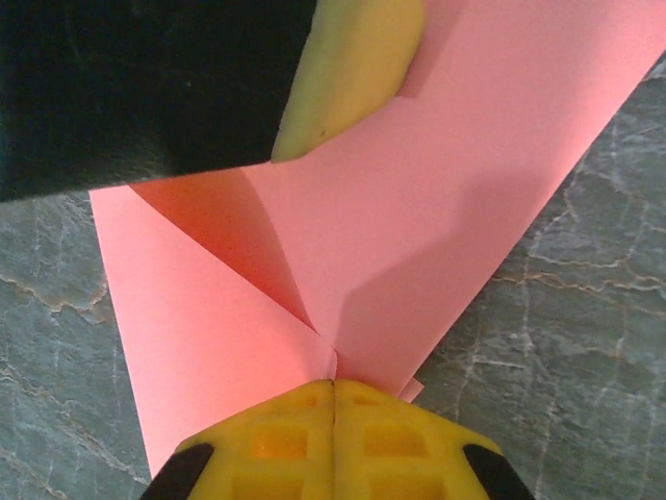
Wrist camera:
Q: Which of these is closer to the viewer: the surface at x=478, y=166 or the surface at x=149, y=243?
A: the surface at x=478, y=166
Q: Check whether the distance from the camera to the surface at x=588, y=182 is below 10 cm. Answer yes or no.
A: yes
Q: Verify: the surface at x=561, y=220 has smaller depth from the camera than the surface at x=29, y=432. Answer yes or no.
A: yes
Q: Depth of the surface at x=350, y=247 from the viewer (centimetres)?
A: 8.9 cm
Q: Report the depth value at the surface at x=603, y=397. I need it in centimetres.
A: 7.7 cm
